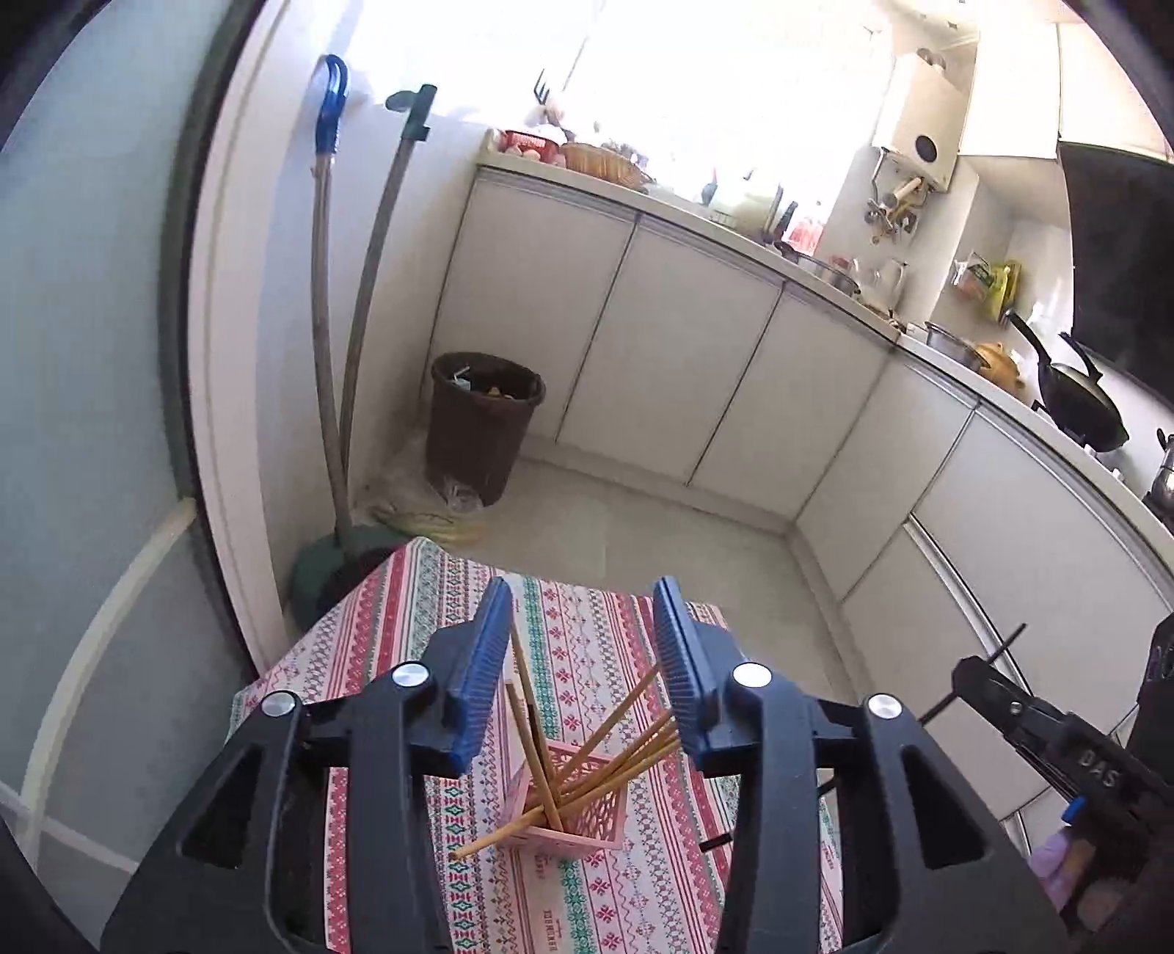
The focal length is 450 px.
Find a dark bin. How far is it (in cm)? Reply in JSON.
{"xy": [475, 428], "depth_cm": 91.2}
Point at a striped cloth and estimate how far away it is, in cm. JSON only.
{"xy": [376, 624], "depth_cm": 42.3}
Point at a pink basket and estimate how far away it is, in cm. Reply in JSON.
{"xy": [596, 829], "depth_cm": 26.1}
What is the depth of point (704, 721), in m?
0.07
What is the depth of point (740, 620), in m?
1.02
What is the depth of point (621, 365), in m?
1.12
